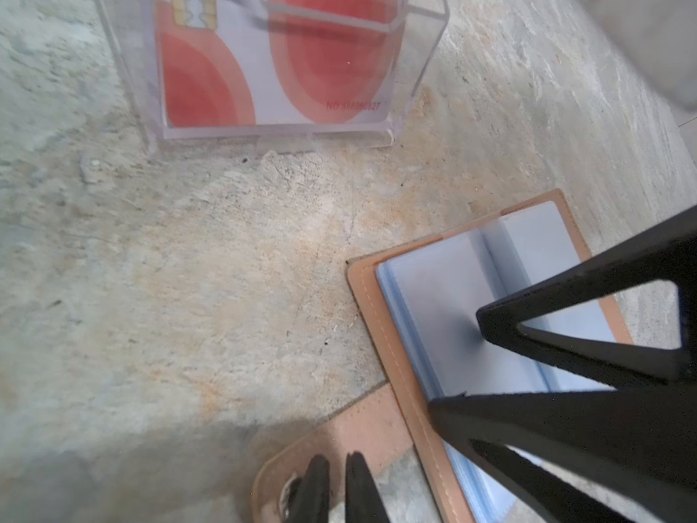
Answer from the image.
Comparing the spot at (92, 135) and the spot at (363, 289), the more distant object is the spot at (363, 289).
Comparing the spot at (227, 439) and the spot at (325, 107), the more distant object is the spot at (325, 107).
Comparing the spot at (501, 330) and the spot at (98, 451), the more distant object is the spot at (501, 330).
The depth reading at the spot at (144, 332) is 8.0 cm.
